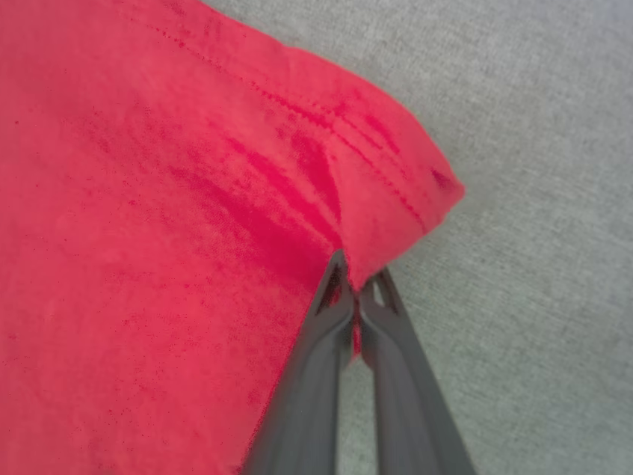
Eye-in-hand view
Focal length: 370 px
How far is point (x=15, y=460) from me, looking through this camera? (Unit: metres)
Approx. 0.129 metres.
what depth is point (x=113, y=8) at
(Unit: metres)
Approx. 0.136 metres.
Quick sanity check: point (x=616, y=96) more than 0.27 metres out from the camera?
No.
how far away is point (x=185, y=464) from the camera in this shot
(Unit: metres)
Approx. 0.125 metres.
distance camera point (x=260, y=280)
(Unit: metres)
Approx. 0.127 metres.
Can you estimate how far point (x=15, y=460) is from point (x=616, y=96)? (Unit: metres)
Approx. 0.253 metres.
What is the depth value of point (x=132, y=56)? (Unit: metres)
Approx. 0.134 metres.
